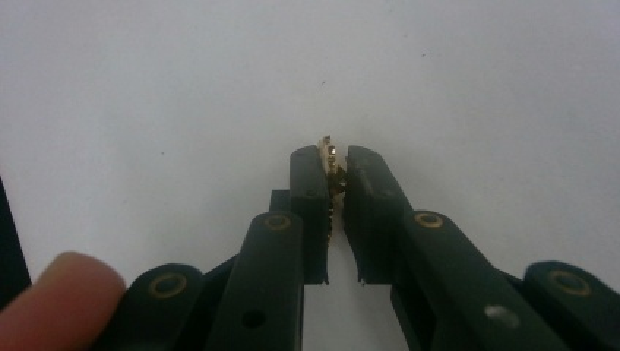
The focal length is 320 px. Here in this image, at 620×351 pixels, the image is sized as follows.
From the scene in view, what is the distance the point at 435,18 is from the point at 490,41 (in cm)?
2.2

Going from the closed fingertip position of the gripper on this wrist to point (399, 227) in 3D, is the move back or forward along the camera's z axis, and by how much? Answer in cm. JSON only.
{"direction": "back", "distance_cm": 3.9}

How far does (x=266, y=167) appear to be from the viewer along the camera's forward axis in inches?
4.63

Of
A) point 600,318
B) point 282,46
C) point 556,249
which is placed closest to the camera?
point 600,318

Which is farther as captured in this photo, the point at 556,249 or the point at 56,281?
the point at 556,249

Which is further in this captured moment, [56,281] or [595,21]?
[595,21]

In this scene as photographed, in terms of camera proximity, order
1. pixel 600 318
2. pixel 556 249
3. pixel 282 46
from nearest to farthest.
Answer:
1. pixel 600 318
2. pixel 556 249
3. pixel 282 46

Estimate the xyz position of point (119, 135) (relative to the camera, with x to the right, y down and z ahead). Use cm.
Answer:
(-7.7, -1.6, 12.8)

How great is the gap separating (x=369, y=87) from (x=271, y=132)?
0.040 metres

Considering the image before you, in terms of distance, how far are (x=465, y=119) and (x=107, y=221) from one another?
13.9cm

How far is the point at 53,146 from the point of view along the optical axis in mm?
131

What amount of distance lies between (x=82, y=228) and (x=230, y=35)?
96mm

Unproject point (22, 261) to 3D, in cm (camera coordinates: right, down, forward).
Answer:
(-11.2, 3.4, 12.4)

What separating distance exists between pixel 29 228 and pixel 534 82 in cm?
19.8

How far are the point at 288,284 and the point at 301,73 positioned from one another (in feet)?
0.290

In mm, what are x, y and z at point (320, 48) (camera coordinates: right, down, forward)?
(4, -49, 122)

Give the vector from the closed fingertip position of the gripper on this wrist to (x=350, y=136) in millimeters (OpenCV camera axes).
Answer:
(6, -20, 3)

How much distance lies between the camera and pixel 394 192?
78 mm

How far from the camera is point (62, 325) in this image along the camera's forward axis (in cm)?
4.6

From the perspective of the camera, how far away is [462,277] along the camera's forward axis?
0.056 m

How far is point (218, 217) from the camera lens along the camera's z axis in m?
0.117

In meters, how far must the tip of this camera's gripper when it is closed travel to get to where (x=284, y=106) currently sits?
0.038

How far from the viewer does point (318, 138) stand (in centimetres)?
11.7

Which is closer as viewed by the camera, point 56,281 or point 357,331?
point 56,281

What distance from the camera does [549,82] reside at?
10.9 centimetres

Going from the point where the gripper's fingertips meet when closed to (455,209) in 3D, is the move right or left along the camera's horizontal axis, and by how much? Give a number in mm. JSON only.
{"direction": "right", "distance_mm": 40}

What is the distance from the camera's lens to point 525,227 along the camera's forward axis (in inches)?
4.04
